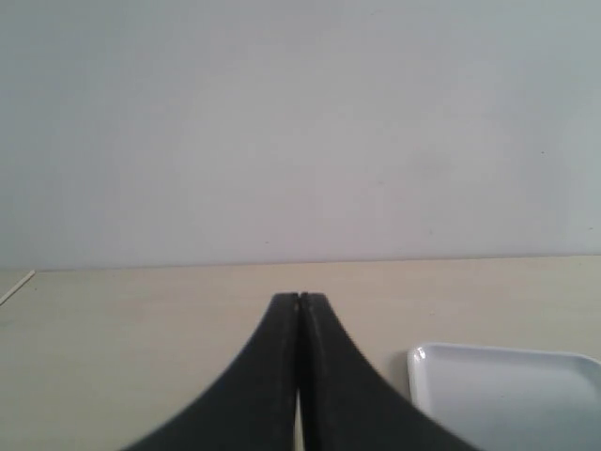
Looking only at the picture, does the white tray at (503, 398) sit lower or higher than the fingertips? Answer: The white tray at (503, 398) is lower in the picture.
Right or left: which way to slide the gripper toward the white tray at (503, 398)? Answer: Should be right.
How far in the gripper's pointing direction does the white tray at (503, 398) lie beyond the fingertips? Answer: About 23.8 centimeters along the axis.
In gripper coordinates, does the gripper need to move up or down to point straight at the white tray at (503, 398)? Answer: Move down.
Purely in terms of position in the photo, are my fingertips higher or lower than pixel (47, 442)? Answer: In the photo, the fingertips appear higher than pixel (47, 442).
